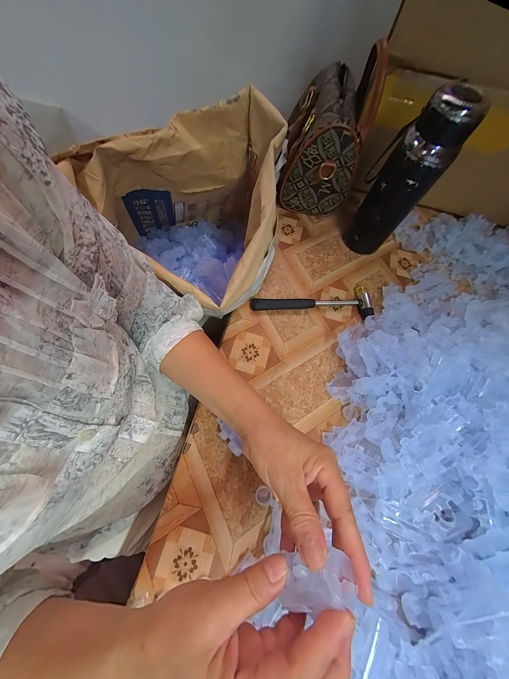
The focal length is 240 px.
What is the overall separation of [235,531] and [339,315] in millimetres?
344

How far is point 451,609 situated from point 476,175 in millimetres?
678

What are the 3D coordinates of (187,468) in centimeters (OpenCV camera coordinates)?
(-8.6, 16.4, 30.7)

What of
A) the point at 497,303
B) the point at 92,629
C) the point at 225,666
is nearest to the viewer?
the point at 225,666

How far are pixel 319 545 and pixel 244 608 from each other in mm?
62

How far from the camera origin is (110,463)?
0.273 metres

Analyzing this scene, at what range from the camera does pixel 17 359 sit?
153 millimetres

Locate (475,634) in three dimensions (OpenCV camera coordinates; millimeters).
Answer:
(192, 256, 219)

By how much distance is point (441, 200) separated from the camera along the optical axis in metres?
0.529

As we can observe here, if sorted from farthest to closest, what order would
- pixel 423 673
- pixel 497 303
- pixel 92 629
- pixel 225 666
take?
pixel 497 303 > pixel 423 673 > pixel 92 629 > pixel 225 666

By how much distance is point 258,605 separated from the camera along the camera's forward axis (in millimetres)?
163

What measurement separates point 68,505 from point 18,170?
10.93 inches

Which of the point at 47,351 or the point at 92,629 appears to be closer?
the point at 47,351

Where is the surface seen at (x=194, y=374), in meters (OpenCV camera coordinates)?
(-0.069, 0.039, 0.273)

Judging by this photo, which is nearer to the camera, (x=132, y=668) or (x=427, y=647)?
(x=132, y=668)

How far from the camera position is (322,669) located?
13.8 centimetres

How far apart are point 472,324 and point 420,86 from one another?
0.397m

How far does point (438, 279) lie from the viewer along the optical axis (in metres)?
0.450

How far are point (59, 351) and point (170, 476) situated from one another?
266 millimetres

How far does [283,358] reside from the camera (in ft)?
1.228

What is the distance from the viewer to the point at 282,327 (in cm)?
39.3

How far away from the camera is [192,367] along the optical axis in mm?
275

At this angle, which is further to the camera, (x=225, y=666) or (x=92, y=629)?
(x=92, y=629)
